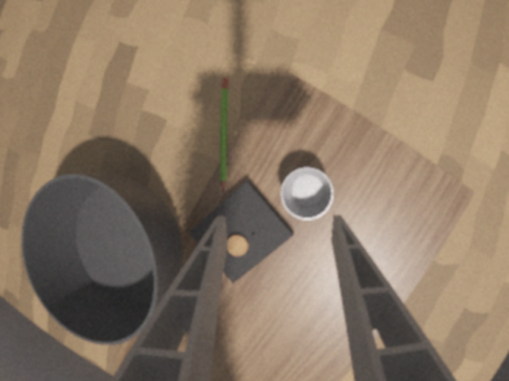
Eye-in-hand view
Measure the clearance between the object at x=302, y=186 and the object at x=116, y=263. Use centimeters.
11.9 cm
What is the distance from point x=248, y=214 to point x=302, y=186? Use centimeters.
6.4 cm
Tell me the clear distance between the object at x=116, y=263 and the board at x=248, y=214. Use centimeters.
1.3 cm
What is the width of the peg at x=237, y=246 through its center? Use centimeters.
2.2 cm
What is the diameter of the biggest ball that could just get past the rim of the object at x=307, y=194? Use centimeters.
4.7 cm
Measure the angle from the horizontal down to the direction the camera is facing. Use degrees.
79 degrees
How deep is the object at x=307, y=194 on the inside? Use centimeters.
3.9 cm
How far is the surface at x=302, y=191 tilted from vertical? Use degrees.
89 degrees
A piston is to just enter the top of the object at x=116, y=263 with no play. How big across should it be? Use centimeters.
17.4 cm
